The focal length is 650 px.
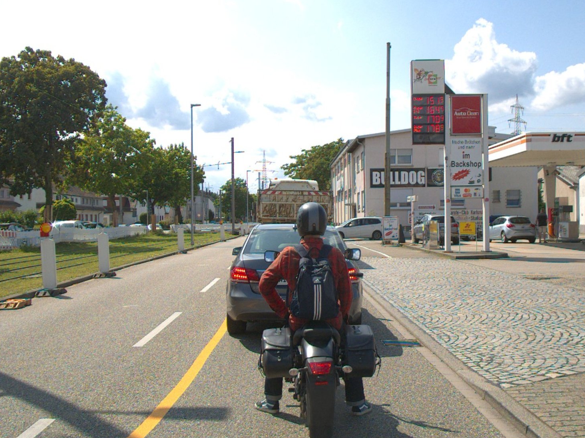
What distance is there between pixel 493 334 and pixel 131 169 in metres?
53.0

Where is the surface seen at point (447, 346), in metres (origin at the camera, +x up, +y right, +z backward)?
(-1.49, 1.90, -7.85)

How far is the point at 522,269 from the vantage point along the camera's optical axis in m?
18.1

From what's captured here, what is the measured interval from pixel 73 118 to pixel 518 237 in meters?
28.7

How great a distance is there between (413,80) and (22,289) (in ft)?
54.3

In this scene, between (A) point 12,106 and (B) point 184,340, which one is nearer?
(B) point 184,340

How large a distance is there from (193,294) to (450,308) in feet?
17.8

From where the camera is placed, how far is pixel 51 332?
9380mm

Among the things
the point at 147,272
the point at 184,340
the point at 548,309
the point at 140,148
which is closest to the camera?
the point at 184,340

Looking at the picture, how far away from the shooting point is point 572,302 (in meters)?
10.9

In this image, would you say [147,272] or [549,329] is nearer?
[549,329]

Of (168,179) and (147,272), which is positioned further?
(168,179)

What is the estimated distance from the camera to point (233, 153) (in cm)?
7006

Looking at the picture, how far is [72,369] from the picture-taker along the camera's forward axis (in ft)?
22.4

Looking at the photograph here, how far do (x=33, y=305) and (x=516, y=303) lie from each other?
906cm

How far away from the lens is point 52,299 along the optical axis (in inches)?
536

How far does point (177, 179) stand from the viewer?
75490 millimetres

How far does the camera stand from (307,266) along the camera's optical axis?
4.66 metres

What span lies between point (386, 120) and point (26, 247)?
21118mm

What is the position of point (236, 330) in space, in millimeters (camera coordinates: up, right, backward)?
(-1442, -755, -8715)

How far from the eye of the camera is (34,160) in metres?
37.9

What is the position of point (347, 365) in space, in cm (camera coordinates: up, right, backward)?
(-112, 44, -512)

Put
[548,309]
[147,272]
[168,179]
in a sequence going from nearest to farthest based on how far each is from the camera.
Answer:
[548,309]
[147,272]
[168,179]
